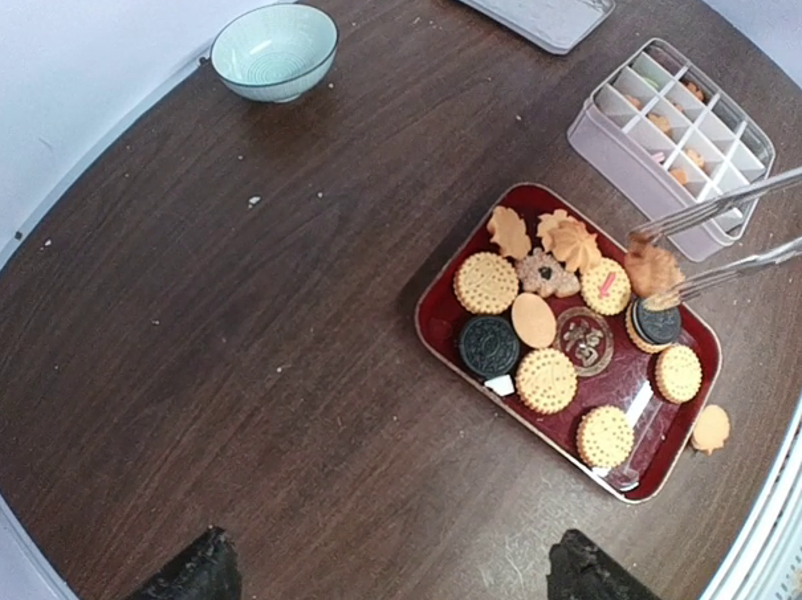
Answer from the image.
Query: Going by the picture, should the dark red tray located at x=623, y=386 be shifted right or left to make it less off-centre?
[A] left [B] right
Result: [A]
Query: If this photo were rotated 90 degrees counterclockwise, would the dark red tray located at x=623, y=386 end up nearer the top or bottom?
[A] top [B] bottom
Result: [A]
